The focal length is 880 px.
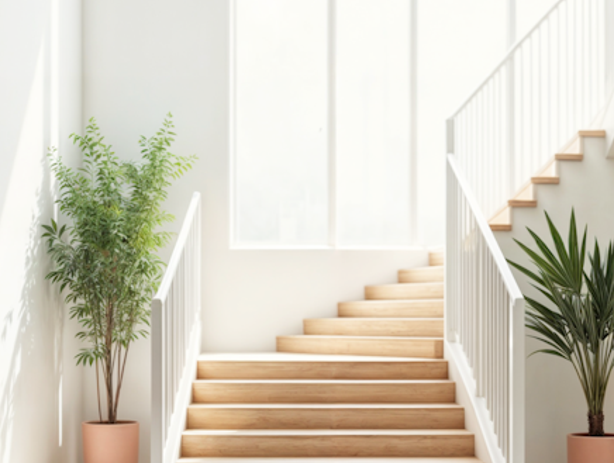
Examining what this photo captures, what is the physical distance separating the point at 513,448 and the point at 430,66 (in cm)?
368

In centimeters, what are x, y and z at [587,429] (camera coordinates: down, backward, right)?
(126, -549, 178)

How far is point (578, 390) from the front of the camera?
5481 mm

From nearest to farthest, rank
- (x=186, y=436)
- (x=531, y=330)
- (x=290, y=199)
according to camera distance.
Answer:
(x=186, y=436)
(x=531, y=330)
(x=290, y=199)

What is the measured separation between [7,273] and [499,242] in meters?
2.97

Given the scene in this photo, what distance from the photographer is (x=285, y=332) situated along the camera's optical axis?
252 inches

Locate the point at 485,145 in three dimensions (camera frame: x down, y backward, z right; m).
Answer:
(-0.60, -6.10, 1.25)

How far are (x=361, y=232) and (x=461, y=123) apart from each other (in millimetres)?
1219

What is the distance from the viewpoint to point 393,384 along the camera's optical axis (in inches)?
198

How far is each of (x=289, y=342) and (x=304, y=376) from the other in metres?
0.86

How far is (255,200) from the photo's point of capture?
6635mm

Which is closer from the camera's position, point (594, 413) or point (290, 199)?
point (594, 413)

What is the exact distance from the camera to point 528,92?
6564 millimetres

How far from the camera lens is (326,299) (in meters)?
6.46

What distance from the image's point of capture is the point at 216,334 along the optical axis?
636 centimetres

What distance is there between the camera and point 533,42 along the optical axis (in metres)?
6.47

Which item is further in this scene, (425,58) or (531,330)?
(425,58)

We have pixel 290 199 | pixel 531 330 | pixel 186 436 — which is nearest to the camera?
pixel 186 436

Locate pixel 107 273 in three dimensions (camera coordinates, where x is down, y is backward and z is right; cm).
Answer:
(27, -553, -125)

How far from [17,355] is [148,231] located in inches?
43.8

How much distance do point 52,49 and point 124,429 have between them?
252 cm

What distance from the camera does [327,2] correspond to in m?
6.77

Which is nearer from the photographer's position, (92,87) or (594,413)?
(594,413)
